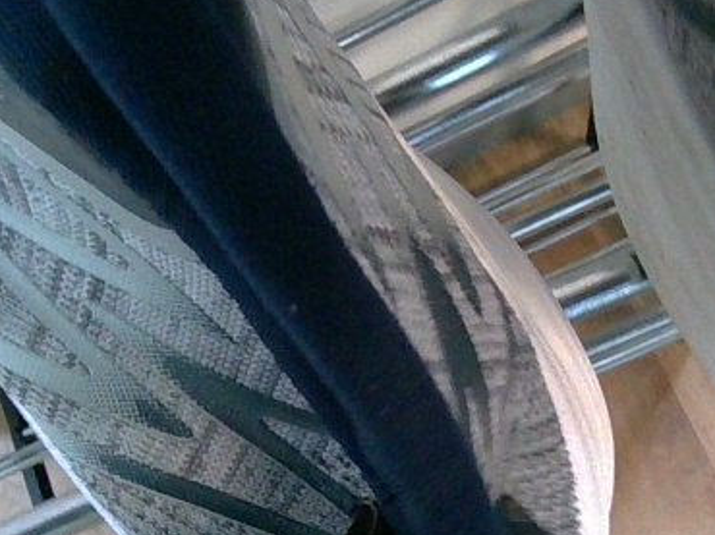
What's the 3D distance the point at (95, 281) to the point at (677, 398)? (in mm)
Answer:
roughly 561 mm
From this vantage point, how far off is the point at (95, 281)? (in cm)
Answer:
roughly 11.1 cm
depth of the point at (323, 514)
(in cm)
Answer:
roughly 10.2 cm
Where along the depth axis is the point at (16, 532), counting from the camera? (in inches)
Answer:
roughly 7.2 in
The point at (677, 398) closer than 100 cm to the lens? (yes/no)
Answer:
yes
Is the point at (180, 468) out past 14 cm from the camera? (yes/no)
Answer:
no
